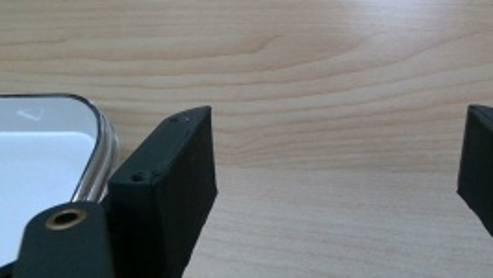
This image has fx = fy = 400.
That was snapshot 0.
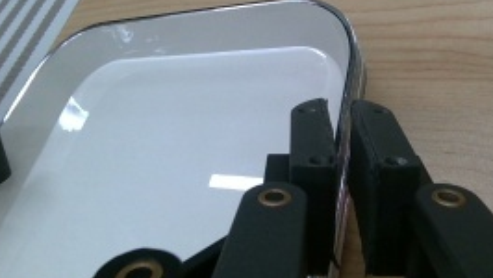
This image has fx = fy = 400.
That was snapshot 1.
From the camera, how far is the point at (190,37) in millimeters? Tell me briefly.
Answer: It's about 176 millimeters away.
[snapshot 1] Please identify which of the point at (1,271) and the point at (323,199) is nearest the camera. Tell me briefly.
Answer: The point at (323,199) is in front.
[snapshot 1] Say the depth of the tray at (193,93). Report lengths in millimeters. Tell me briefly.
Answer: Approximately 176 millimeters.
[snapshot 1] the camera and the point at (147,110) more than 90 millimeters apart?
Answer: yes
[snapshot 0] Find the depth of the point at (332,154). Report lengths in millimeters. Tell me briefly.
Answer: The point at (332,154) sits about 176 millimeters away.
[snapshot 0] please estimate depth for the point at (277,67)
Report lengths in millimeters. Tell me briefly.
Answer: Estimated at 212 millimeters.
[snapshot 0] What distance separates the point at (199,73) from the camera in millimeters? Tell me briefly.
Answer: Approximately 223 millimeters.
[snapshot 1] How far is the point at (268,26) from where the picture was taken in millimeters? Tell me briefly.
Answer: I'd say 150 millimeters.
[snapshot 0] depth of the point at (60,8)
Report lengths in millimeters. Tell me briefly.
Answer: Its depth is about 287 millimeters.
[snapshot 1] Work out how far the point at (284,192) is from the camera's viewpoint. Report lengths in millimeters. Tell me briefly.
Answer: Estimated at 70 millimeters.
